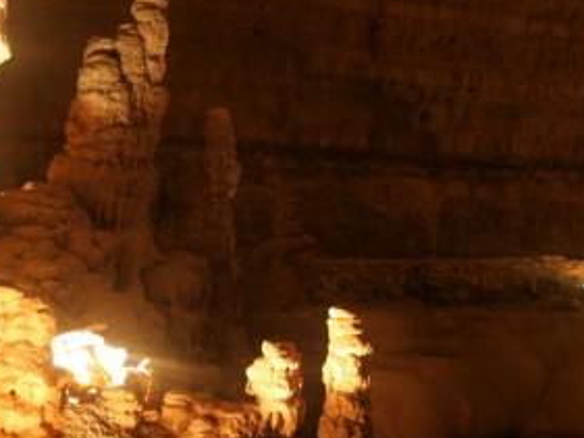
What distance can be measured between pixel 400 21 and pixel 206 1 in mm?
2971

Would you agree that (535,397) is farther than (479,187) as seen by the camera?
No

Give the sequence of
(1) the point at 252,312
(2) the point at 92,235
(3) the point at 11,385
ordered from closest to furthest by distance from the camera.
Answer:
(3) the point at 11,385, (2) the point at 92,235, (1) the point at 252,312

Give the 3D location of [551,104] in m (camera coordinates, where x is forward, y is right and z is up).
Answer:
(17.11, 3.84, 1.70)

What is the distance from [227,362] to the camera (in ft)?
34.2

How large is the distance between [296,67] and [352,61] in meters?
0.90

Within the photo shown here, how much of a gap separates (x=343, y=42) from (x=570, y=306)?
190 inches

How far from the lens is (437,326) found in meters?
12.5

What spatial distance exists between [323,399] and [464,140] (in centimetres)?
727

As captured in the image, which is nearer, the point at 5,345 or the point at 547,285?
the point at 5,345

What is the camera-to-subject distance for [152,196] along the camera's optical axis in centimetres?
1028

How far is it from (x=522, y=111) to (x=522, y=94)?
25 centimetres

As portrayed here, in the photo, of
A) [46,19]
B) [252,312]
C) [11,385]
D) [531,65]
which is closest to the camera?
[11,385]

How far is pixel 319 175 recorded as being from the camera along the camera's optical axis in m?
15.0

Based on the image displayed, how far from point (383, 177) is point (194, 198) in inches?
196

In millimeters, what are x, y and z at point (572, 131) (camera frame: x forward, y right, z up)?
(17233, 4169, 1304)

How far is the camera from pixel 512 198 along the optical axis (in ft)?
53.5

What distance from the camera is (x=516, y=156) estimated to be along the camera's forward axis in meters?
16.7

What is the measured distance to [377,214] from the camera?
15351 mm

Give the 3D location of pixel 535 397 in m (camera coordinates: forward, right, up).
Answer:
(12.05, 2.56, -1.91)

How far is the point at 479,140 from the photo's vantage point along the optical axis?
16529mm

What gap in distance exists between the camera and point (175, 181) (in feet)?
36.5

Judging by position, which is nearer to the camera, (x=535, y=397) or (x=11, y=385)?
(x=11, y=385)
